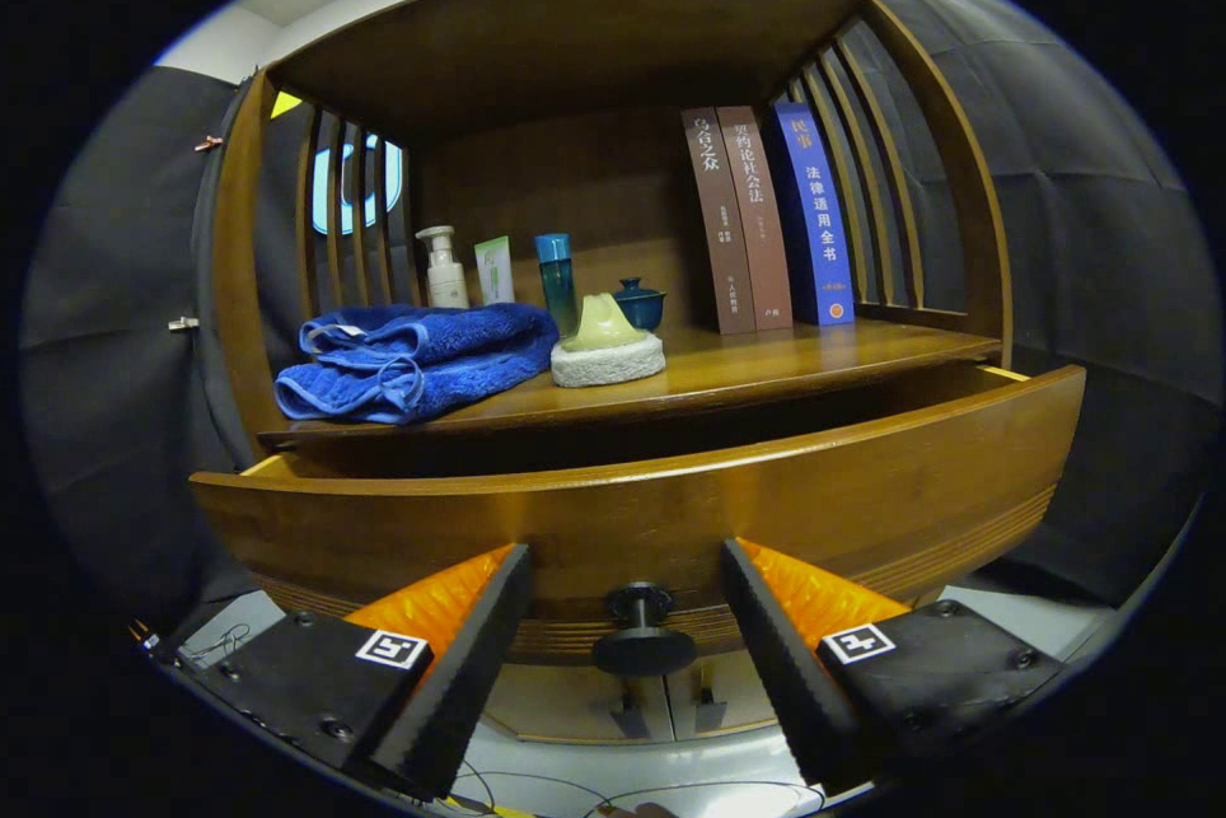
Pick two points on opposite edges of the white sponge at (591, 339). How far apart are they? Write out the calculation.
Physical size ≈ 6.5 cm
Edge pixels: (557, 343), (654, 334)
Size in pixels = √((654 − 557)² + (343 − 334)²) = 97 px
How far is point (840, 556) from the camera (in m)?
0.14
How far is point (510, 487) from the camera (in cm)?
13.6
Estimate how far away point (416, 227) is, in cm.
50.5
